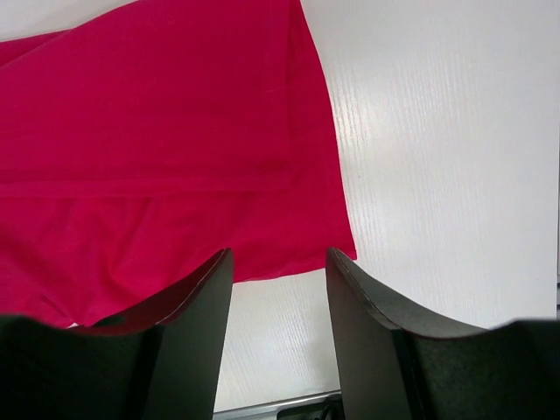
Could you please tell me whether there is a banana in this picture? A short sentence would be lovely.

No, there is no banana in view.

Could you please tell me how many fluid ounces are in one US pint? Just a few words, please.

16 US fluid ounces

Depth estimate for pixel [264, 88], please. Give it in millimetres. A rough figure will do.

305 mm

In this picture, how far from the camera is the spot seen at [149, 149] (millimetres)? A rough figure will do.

319 mm

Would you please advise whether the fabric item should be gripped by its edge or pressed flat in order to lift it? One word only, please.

Edge

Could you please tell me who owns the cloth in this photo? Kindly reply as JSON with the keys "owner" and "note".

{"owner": null, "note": "The photo can't show who owns the cloth, so I can't tell."}

